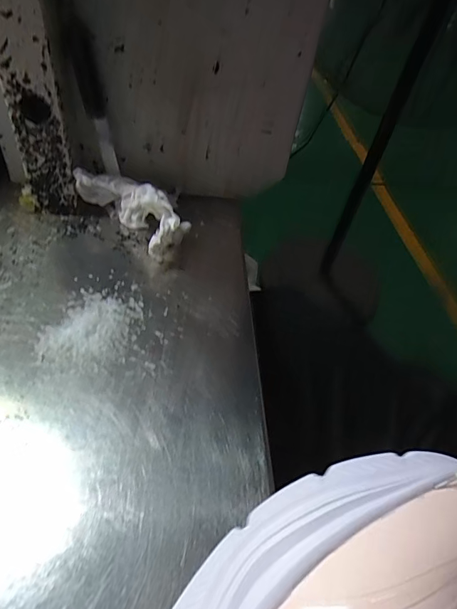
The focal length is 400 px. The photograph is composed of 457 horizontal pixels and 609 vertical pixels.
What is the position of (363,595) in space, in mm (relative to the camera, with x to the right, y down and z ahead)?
(36, 78, 107)

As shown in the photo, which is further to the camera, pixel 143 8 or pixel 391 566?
pixel 143 8

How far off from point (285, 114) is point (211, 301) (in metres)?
0.19

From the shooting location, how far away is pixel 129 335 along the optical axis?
0.29m

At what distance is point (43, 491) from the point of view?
0.722 feet

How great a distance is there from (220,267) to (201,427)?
0.15m

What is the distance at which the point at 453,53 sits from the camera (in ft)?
2.46

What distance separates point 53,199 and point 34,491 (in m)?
0.25

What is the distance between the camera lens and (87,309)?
303 mm

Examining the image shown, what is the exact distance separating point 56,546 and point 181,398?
10.4cm

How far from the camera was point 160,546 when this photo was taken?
210 millimetres

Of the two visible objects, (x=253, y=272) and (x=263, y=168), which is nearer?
(x=263, y=168)

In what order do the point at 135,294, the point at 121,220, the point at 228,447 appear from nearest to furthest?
the point at 228,447
the point at 135,294
the point at 121,220

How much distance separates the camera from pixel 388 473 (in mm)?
129

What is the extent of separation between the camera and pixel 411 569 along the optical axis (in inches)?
4.33

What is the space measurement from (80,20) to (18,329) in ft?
0.76

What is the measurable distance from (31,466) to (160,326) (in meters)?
0.12

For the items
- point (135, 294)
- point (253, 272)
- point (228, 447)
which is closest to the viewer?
point (228, 447)

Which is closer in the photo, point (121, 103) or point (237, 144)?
point (121, 103)

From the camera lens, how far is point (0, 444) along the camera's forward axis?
0.23 meters

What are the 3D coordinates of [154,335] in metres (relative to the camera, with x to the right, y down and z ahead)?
(-0.055, 0.023, 0.297)

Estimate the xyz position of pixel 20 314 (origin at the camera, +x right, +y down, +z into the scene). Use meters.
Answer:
(-0.153, 0.008, 0.294)

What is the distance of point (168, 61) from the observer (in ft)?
1.05
